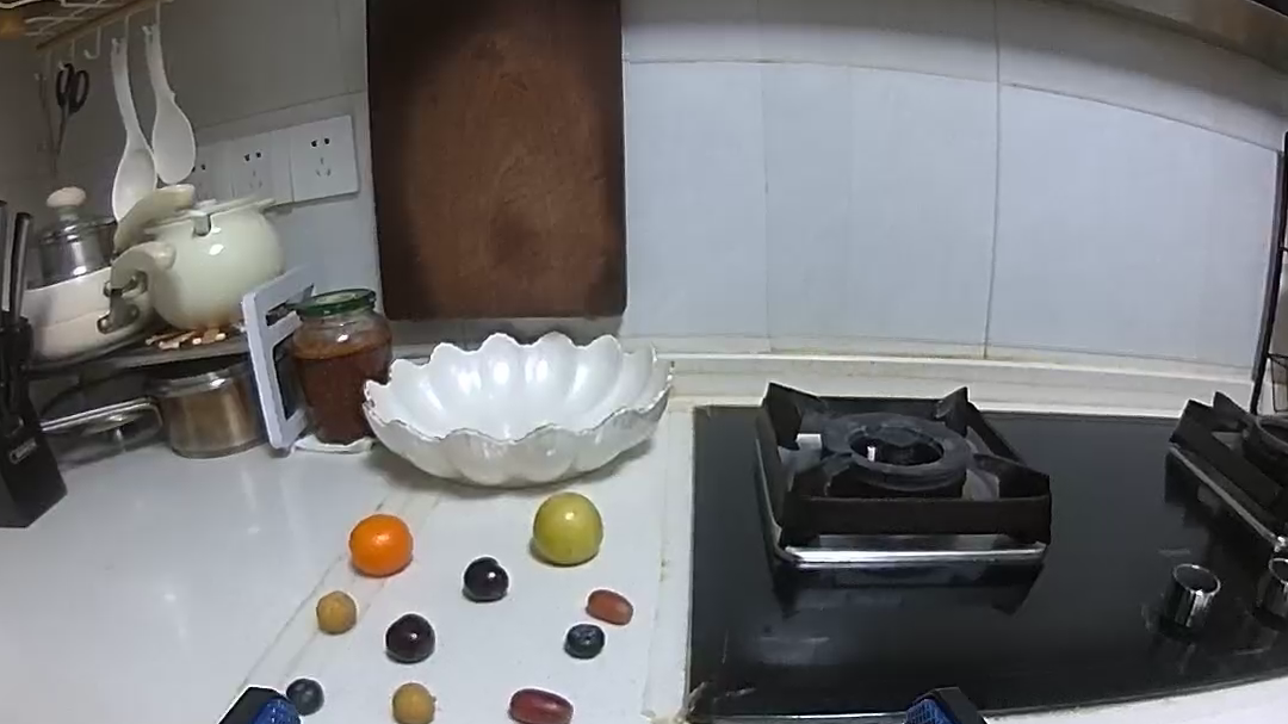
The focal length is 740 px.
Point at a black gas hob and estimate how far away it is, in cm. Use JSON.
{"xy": [1046, 536], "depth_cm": 45.1}
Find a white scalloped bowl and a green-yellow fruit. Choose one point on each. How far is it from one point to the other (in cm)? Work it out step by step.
White scalloped bowl: pixel (516, 403), depth ≈ 75.3 cm
Green-yellow fruit: pixel (565, 530), depth ≈ 48.3 cm
Difference in the image plane ≈ 12.6 cm
Depth difference = 75.3 − 48.3 = 27.0 cm
Total distance = √(difference in the image plane² + depth difference²) = √(12.6² + 27.0²) = 29.8 cm
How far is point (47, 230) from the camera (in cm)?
60.7
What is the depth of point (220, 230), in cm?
64.2
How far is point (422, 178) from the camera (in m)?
0.706
